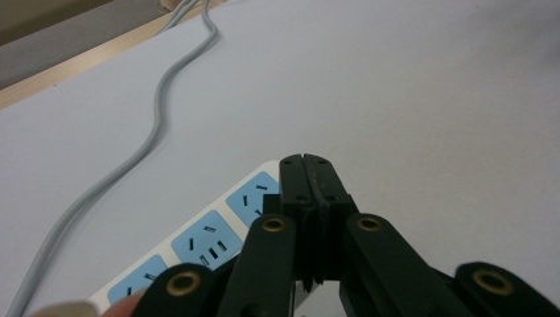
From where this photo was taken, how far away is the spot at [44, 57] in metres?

The depth is 1.768 m.

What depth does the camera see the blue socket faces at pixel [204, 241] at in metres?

Depth: 0.175 m.

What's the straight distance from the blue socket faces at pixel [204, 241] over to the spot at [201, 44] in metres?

I'd say 0.274 m.

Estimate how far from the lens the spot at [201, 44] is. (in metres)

Roughly 0.360 m.

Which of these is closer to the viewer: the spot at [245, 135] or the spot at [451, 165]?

It looks like the spot at [451, 165] is nearer.

